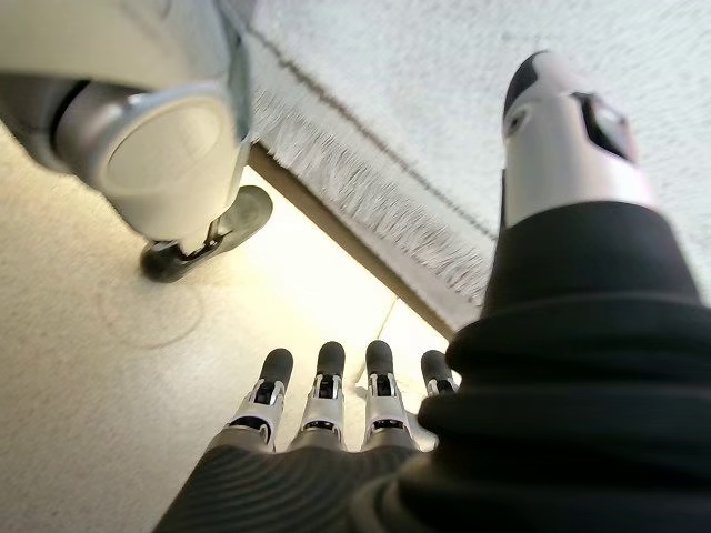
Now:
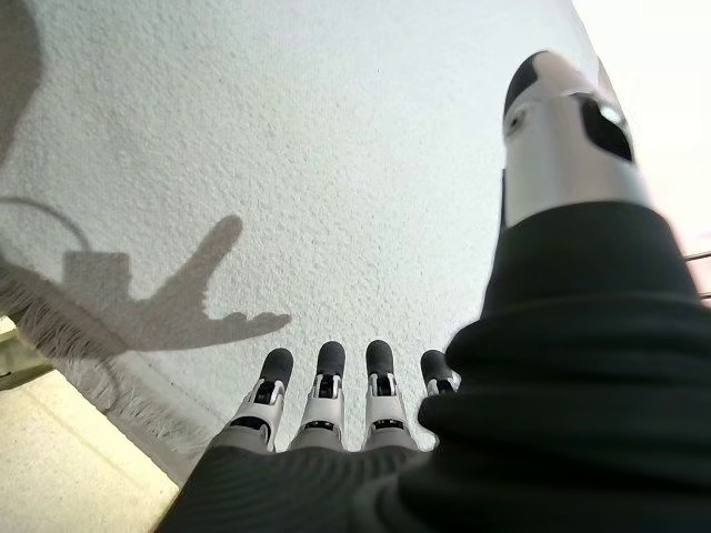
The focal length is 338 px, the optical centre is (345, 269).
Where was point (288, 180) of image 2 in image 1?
out of view
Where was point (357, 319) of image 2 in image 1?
[674, 53]
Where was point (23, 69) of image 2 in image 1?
out of view
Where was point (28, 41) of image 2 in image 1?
out of view
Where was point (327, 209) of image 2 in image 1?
out of view
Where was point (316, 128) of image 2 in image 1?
out of view
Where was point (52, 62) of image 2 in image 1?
out of view
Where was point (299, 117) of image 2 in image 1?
out of view
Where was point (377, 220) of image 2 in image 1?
out of view
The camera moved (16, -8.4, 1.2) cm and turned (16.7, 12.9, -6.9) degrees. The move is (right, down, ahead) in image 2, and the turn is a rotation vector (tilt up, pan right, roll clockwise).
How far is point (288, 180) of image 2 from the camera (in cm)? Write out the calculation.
Same point in image 1: out of view, so can't triangulate
Estimated depth: about 26.3 cm
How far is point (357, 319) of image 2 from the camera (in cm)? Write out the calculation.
Same point in image 1: (674, 53)
Lens distortion: small
With the camera's turn undone = (674, 53) rotated by (-16.7, -12.9, 6.9) degrees = (539, 220)
Parallax in x = 539 - 357 = 182 px
Pixels from centre = 539 - 345 = 194 px
Depth = (focal length * move right - pixels from centre * move ahead) / parallax = (338 * 16 - 194 * 1.2) / 182 = (5408 - 232.8) / 182 = 5175.2 / 182 = 28.4 cm
